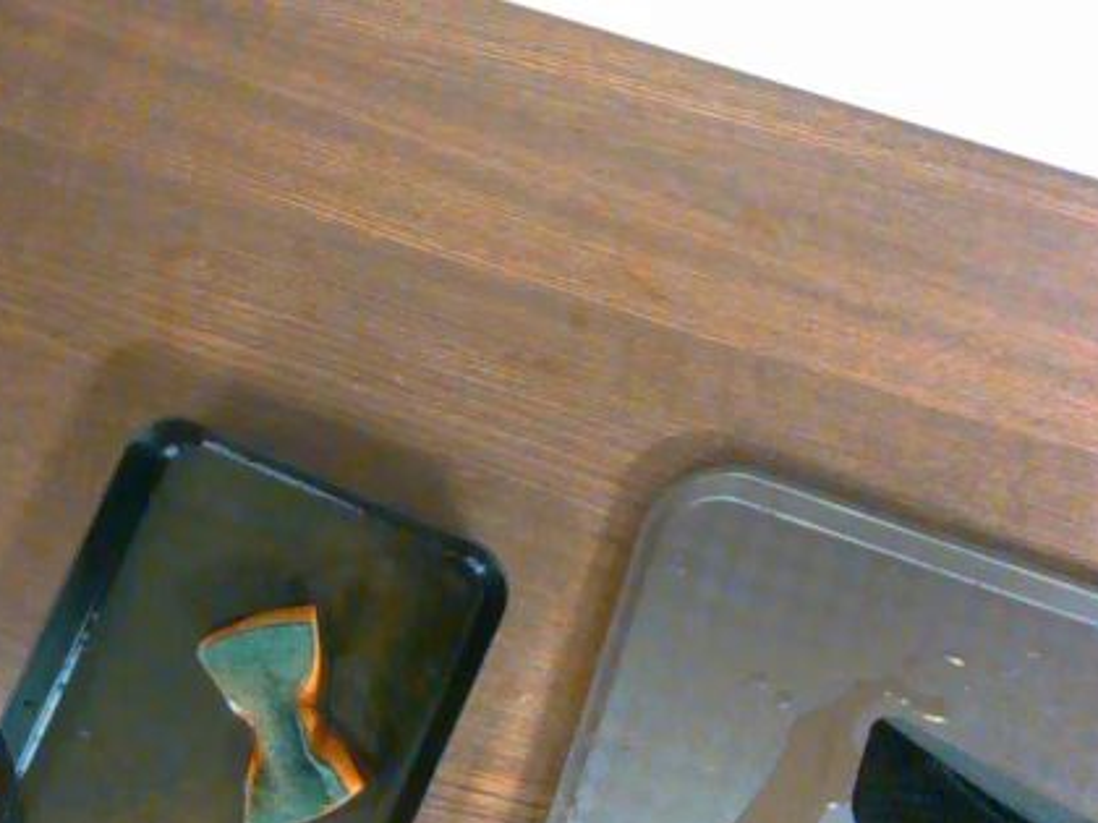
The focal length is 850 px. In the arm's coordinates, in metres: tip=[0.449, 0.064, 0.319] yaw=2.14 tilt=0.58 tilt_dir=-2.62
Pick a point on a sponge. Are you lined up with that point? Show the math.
Sponge: at (281, 753)
Where the gripper would land: (422, 621)
Offset right in the image ≈ -0.064 m
Offset up in the image ≈ -0.060 m
Image right, in the arm's axes = (cos(yaw), sin(yaw)) = (cos(2.14), sin(2.14)) = (-0.539, 0.842)
Image up, in the arm's axes = (-sin(yaw), cos(yaw)) = (-0.842, -0.539)
Move = offset right × image right + offset up × image up = -0.064 × (-0.539, 0.842) + (-0.060) × (-0.842, -0.539) = (0.085, -0.022) m
Goal = tip + move = (0.449, 0.064) + (0.085, -0.022) = (0.534, 0.042) m
Distance to move = √(0.085² + (-0.022)²) = 0.088 m
Lined up (within 0.02 m)? 0.088 ≥ 0.02, so no
